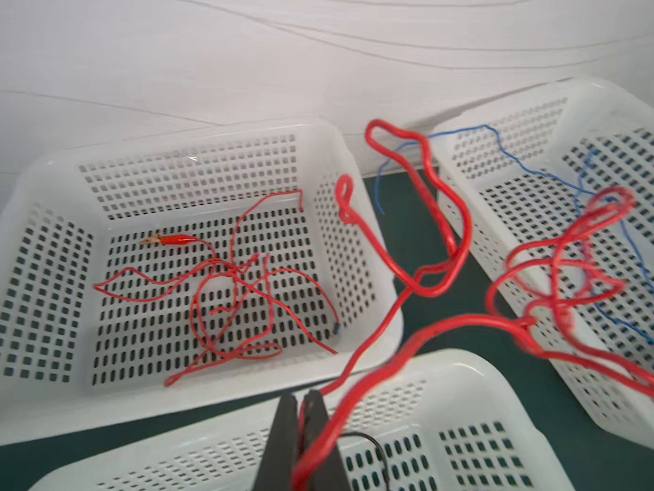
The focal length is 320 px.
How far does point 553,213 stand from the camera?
1.466 feet

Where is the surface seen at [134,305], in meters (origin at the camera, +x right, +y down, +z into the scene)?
(-0.222, 0.064, 0.347)

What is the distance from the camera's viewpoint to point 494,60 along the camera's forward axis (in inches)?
14.98

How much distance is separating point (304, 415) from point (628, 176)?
0.518 metres

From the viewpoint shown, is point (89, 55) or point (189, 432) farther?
point (89, 55)

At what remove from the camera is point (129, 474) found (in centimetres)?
21.4

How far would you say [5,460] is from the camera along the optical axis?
0.917 feet

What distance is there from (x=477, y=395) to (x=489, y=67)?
0.338m

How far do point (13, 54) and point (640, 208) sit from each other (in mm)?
677

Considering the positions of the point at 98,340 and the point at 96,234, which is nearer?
the point at 98,340

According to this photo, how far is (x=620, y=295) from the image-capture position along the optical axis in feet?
1.306

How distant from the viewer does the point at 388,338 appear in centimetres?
25.6

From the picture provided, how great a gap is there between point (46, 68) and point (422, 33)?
36.0cm

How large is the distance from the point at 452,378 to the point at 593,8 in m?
0.393

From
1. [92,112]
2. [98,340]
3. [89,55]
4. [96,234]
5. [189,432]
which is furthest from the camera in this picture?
[96,234]

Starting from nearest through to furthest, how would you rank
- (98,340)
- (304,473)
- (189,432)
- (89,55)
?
(304,473)
(189,432)
(89,55)
(98,340)

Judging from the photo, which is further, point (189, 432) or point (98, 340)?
point (98, 340)

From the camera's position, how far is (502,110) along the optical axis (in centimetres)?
39.6

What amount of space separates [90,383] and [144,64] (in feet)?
0.988

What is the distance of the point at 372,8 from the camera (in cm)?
29.3

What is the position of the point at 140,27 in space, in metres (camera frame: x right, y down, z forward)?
(-0.161, -0.175, 0.252)

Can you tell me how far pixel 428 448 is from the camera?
1.015ft

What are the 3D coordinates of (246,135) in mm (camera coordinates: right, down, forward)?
(-95, -119, 357)
